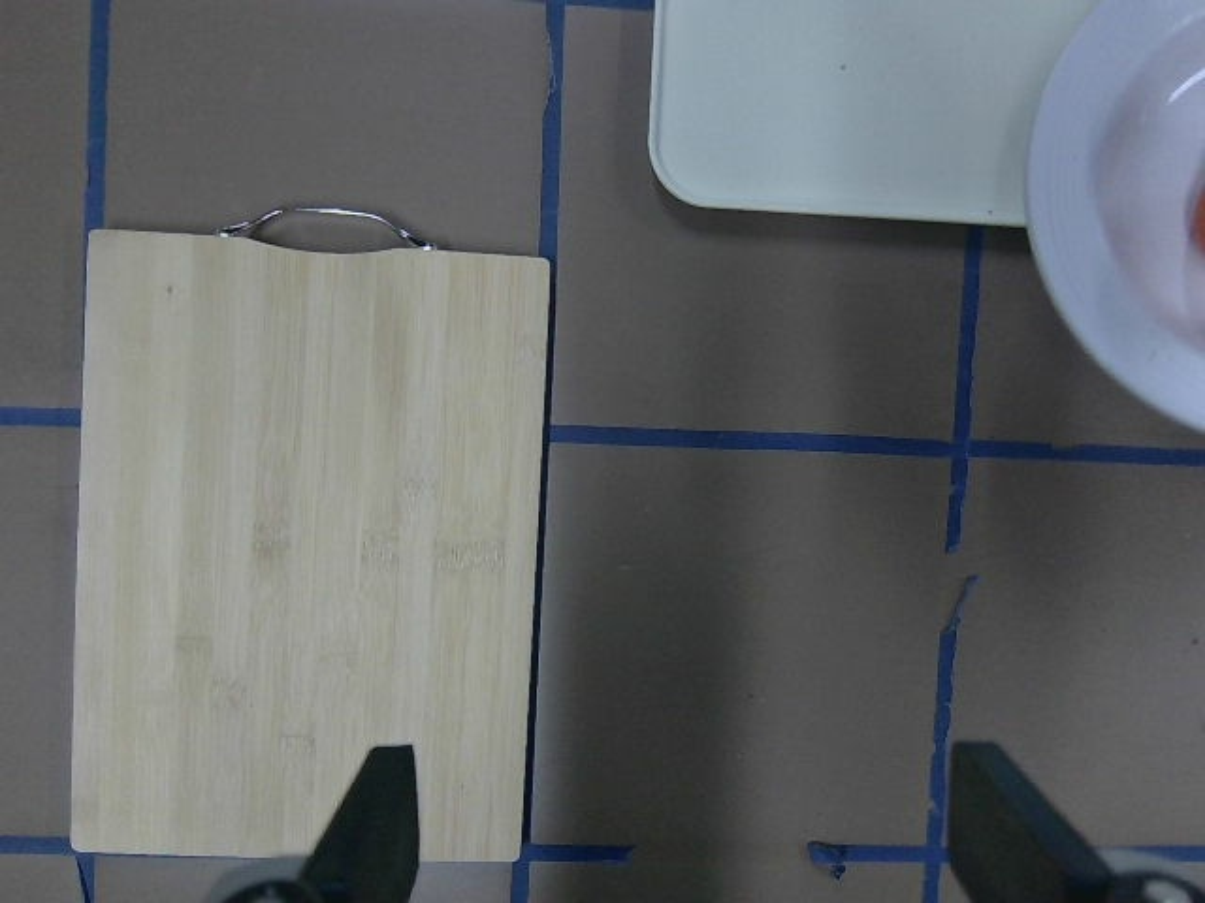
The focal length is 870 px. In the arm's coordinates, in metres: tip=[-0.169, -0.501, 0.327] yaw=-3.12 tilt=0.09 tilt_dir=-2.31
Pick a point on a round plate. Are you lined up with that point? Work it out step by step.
Round plate: at (1115, 174)
Spot straight below the gripper: (594, 532)
Error right in the image ≈ 0.262 m
Error up in the image ≈ 0.185 m
Image right, in the arm's axes = (cos(yaw), sin(yaw)) = (cos(-3.12), sin(-3.12)) = (-1.000, -0.022)
Image up, in the arm's axes = (-sin(yaw), cos(yaw)) = (0.022, -1.000)
Move = error right × image right + error up × image up = 0.262 × (-1.000, -0.022) + 0.185 × (0.022, -1.000) = (-0.258, -0.191) m
Goal = tip + move = (-0.169, -0.501) + (-0.258, -0.191) = (-0.427, -0.692) m
Length of the move = √((-0.258)² + (-0.191)²) = 0.321 m
Lined up (within 0.02 m)? 0.321 ≥ 0.02, so no
